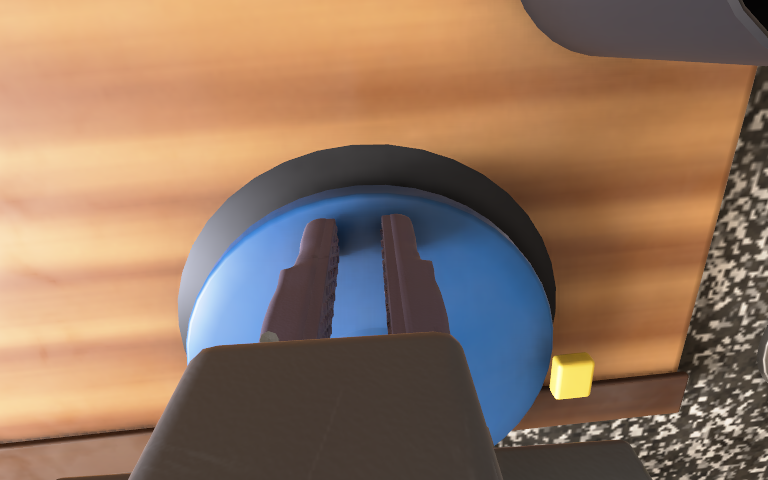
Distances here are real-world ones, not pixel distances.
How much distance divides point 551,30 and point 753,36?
0.296 ft

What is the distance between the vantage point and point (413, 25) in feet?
0.560

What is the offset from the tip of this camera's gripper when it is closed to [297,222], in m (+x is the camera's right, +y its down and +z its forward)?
(-0.024, -0.005, 0.001)

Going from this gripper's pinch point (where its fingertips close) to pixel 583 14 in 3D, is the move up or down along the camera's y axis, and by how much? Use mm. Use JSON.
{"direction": "up", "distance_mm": 68}

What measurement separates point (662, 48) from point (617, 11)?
17 millimetres

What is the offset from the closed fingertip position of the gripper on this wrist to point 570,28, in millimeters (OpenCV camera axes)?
(74, -72, -18)

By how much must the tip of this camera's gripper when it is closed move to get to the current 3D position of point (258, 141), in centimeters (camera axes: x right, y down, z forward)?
(-4.4, -4.0, 1.7)

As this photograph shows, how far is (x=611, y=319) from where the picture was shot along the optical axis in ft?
0.776

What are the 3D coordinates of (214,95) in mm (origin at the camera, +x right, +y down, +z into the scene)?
(-69, -59, 176)

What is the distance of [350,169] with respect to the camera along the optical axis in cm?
19.0

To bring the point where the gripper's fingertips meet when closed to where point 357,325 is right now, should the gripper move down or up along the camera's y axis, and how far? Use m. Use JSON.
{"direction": "down", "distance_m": 0.037}

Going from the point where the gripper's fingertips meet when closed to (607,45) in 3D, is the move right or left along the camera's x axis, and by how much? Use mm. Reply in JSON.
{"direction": "right", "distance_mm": 83}

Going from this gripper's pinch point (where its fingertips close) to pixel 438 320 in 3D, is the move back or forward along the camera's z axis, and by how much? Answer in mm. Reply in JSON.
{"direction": "back", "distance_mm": 64}

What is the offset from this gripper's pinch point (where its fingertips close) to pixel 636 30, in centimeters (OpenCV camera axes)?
(7.8, -5.6, -5.0)

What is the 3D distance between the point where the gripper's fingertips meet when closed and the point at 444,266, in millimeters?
37

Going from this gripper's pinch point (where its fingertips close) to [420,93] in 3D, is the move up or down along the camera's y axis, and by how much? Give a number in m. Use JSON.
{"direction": "up", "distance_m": 0.060}

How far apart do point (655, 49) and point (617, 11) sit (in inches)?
0.68

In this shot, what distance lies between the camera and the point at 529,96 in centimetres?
18.5

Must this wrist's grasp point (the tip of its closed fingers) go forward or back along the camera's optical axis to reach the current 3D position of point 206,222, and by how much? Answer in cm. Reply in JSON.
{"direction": "forward", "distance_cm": 3.0}

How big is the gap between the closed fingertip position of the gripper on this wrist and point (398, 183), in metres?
0.037
